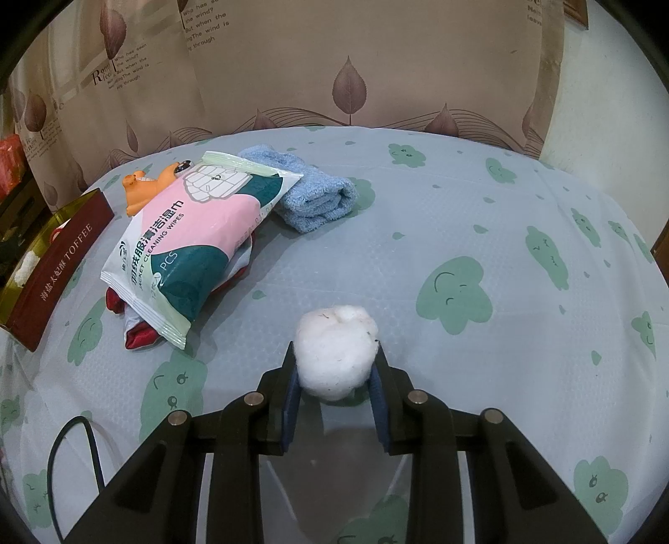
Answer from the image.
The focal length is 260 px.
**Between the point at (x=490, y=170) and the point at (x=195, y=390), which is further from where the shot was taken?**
It's the point at (x=490, y=170).

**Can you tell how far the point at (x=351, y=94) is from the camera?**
Approximately 30.8 cm.

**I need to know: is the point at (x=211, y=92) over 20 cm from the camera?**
yep

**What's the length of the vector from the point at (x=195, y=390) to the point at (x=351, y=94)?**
Somewhere around 40.2 cm.

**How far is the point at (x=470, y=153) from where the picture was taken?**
28.0 cm.

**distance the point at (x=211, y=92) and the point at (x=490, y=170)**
About 44.6 cm, straight-line.

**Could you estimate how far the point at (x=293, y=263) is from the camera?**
Around 17.0 cm.

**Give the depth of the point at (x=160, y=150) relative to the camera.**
Roughly 42.2 cm.

